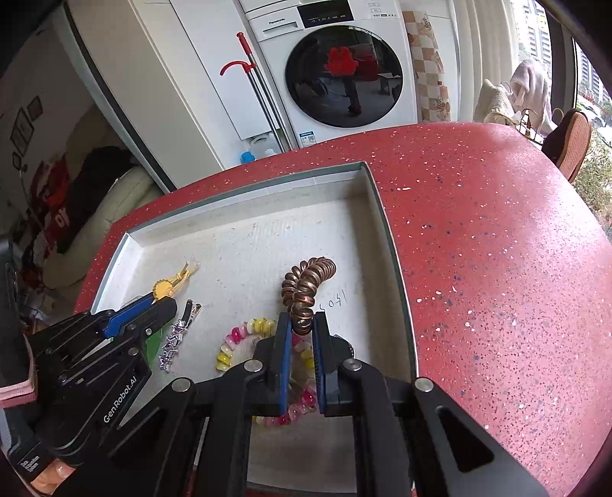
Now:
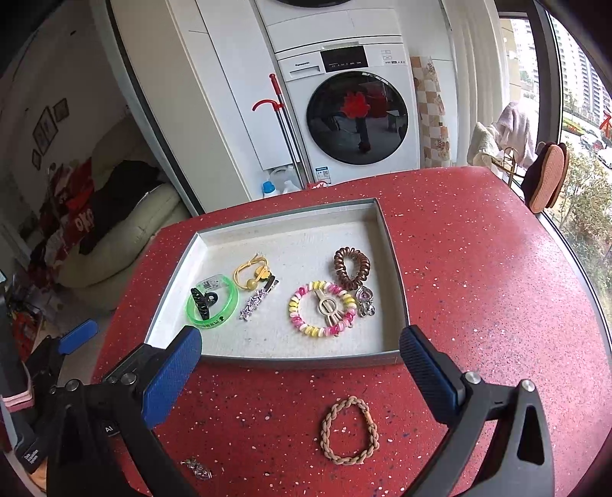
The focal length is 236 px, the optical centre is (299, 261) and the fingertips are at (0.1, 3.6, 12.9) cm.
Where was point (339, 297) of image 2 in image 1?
[295, 354]
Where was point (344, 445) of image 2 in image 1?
out of view
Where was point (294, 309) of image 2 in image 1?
[224, 367]
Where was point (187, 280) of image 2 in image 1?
[117, 295]
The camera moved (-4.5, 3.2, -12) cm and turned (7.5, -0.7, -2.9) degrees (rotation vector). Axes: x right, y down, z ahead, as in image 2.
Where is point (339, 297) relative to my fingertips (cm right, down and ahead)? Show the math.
In image 1: (295, 354)
Lens distortion: small
With the camera's turn undone = (295, 354) rotated by (-7.5, 0.7, 2.9) degrees = (292, 392)
Shift in y = 392 - 297 = 95 px
Pixels from centre = 392 - 261 = 131 px
Depth = (focal length · move down - pixels from centre · move ahead) / shift = (236 · 3.2 - 131 · (-12)) / 95 = (755.2 - (-1572)) / 95 = 2327.2 / 95 = 24.5 cm
Right of the camera = (x - centre x) · depth / focal length = (339 - 299) · 24.5 / 236 = 4.2 cm
Down from the camera = (y - centre y) · depth / focal length = (297 - 261) · 24.5 / 236 = 3.7 cm
From the fingertips = (right, down, depth) - fingertips = (4.2, 3.7, 24.5) - (0.1, 3.6, 12.9) = (4.1, 0.1, 11.6) cm
Would the fingertips close on that exact spot? no
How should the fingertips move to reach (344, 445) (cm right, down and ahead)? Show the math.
In image 1: out of view, so can't triangulate
Depth by eye ≈ 14.8 cm
Right of the camera ≈ 3.7 cm
Down from the camera ≈ 15.2 cm
From the fingertips = (right, down, depth) - fingertips = (3.7, 15.2, 14.8) - (0.1, 3.6, 12.9) = (3.6, 11.6, 1.9) cm
Would the fingertips close on that exact spot? no
